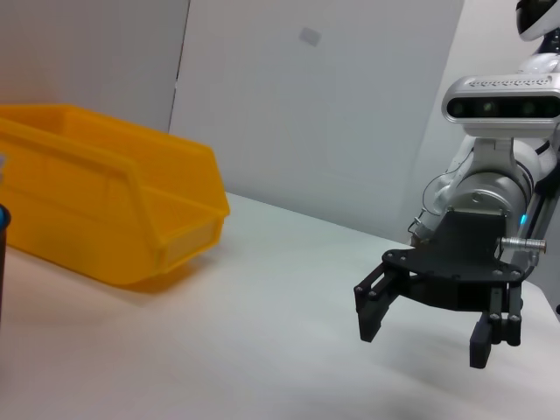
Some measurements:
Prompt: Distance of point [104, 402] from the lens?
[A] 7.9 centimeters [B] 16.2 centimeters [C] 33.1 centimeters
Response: [C] 33.1 centimeters

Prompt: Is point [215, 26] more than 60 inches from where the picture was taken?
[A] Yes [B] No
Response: [B] No

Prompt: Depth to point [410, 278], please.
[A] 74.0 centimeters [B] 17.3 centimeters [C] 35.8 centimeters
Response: [C] 35.8 centimeters

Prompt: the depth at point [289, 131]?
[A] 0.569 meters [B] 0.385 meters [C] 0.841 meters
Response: [C] 0.841 meters

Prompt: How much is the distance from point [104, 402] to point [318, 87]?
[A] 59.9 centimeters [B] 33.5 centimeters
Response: [A] 59.9 centimeters

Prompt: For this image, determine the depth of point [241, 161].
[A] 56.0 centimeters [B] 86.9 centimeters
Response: [B] 86.9 centimeters

